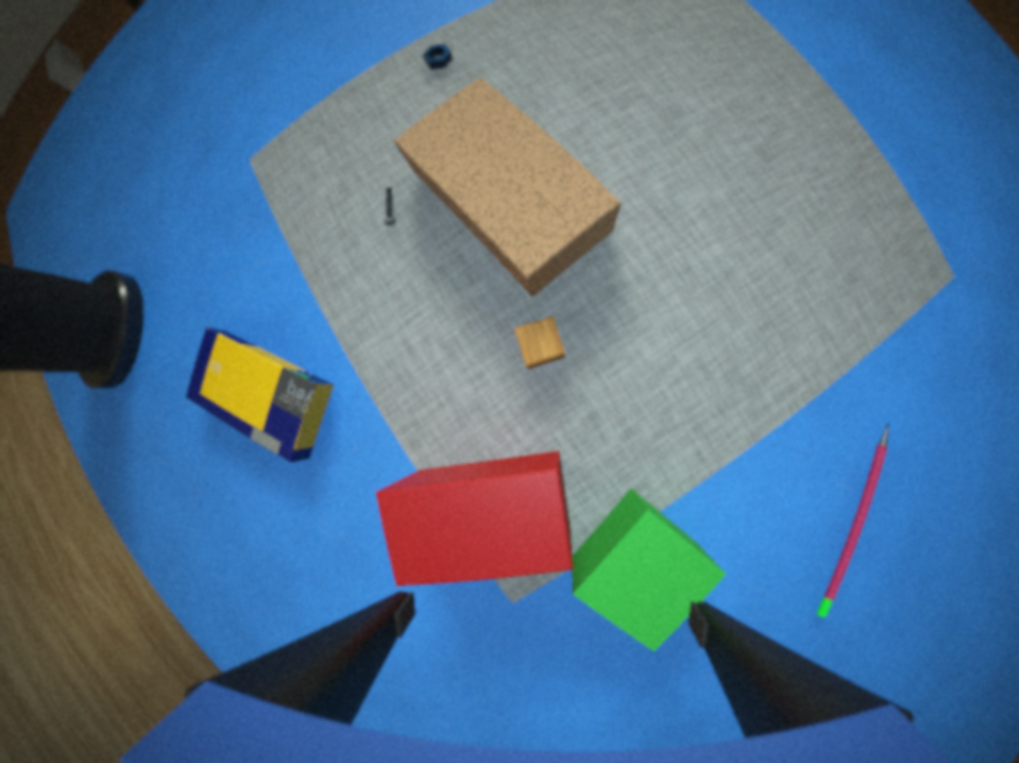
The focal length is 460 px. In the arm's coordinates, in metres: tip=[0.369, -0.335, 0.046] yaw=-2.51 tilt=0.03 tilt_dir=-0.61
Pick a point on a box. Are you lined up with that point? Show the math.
Box: at (477, 521)
Going straight down, the gripper lands at: (555, 548)
Offset right in the picture ≈ -0.029 m
Offset up in the picture ≈ 0.030 m
Picture right, in the arm's axes = (cos(yaw), sin(yaw)) = (cos(-2.51), sin(-2.51)) = (-0.807, -0.590)
Picture up, in the arm's axes = (-sin(yaw), cos(yaw)) = (0.590, -0.807)
Move = offset right × picture right + offset up × picture up = -0.029 × (-0.807, -0.590) + 0.030 × (0.590, -0.807) = (0.041, -0.007) m
Goal = tip + move = (0.369, -0.335) + (0.041, -0.007) = (0.410, -0.342) m
Length of the move = √(0.041² + (-0.007)²) = 0.042 m
Lined up (within 0.02 m)? 0.042 ≥ 0.02, so no
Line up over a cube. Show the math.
Cube: at (641, 571)
Going straight down, the gripper lands at: (555, 548)
Offset right in the picture ≈ 0.037 m
Offset up in the picture ≈ 0.006 m, after correcting for the viewing angle (in raw pixels, the point is below the landing spot)
Picture right, in the arm's axes = (cos(yaw), sin(yaw)) = (cos(-2.51), sin(-2.51)) = (-0.807, -0.590)
Picture up, in the arm's axes = (-sin(yaw), cos(yaw)) = (0.590, -0.807)
Move = offset right × picture right + offset up × picture up = 0.037 × (-0.807, -0.590) + 0.006 × (0.590, -0.807) = (-0.026, -0.027) m
Goal = tip + move = (0.369, -0.335) + (-0.026, -0.027) = (0.343, -0.362) m
Length of the move = √((-0.026)² + (-0.027)²) = 0.037 m
Lined up already (within 0.02 m)? 0.037 ≥ 0.02, so no
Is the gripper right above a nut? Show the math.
Nut: at (437, 52)
Going straight down, the gripper lands at: (555, 548)
Offset right in the picture ≈ -0.087 m
Offset up in the picture ≈ 0.295 m
Picture right, in the arm's axes = (cos(yaw), sin(yaw)) = (cos(-2.51), sin(-2.51)) = (-0.807, -0.590)
Picture up, in the arm's axes = (-sin(yaw), cos(yaw)) = (0.590, -0.807)
Move = offset right × picture right + offset up × picture up = -0.087 × (-0.807, -0.590) + 0.295 × (0.590, -0.807) = (0.244, -0.187) m
Goal = tip + move = (0.369, -0.335) + (0.244, -0.187) = (0.613, -0.522) m
Length of the move = √(0.244² + (-0.187)²) = 0.307 m
Lined up (within 0.02 m)? 0.307 ≥ 0.02, so no
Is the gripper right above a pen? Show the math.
Pen: at (855, 525)
Going straight down, the gripper lands at: (555, 548)
Offset right in the picture ≈ 0.176 m
Offset up in the picture ≈ 0.011 m
Picture right, in the arm's axes = (cos(yaw), sin(yaw)) = (cos(-2.51), sin(-2.51)) = (-0.807, -0.590)
Picture up, in the arm's axes = (-sin(yaw), cos(yaw)) = (0.590, -0.807)
Move = offset right × picture right + offset up × picture up = 0.176 × (-0.807, -0.590) + 0.011 × (0.590, -0.807) = (-0.136, -0.113) m
Goal = tip + move = (0.369, -0.335) + (-0.136, -0.113) = (0.233, -0.448) m
Length of the move = √((-0.136)² + (-0.113)²) = 0.177 m
Lined up (within 0.02 m)? 0.177 ≥ 0.02, so no
